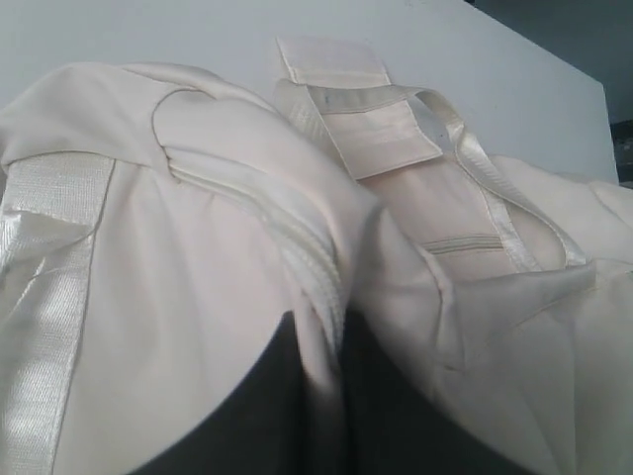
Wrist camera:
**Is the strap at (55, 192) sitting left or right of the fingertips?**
From what I can see, left.

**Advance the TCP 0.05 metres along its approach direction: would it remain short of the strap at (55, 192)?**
Yes.

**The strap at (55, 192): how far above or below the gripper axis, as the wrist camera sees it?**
Looks like 0.009 metres up.

